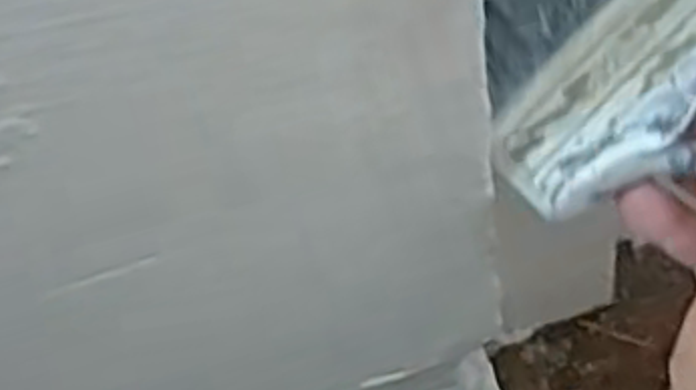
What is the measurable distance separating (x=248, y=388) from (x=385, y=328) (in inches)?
2.02

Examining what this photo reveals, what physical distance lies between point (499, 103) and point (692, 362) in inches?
4.53

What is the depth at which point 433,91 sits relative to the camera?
14.06 inches

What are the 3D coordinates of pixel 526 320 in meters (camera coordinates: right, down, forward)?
(0.084, 0.059, 0.591)

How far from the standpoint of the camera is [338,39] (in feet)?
1.092

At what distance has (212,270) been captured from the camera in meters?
0.388

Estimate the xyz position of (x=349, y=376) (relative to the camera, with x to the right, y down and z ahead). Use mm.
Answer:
(1, 65, 456)

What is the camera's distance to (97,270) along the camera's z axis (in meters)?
0.373

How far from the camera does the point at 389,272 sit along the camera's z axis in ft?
1.363

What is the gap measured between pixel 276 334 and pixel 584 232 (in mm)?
205

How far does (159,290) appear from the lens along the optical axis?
38.7cm

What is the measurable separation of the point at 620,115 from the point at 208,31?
0.435 feet

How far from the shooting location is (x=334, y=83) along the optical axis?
344 mm

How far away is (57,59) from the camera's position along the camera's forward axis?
12.22 inches

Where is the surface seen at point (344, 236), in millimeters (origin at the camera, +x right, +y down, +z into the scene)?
(-1, 13, 394)

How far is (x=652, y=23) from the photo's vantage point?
0.386 metres
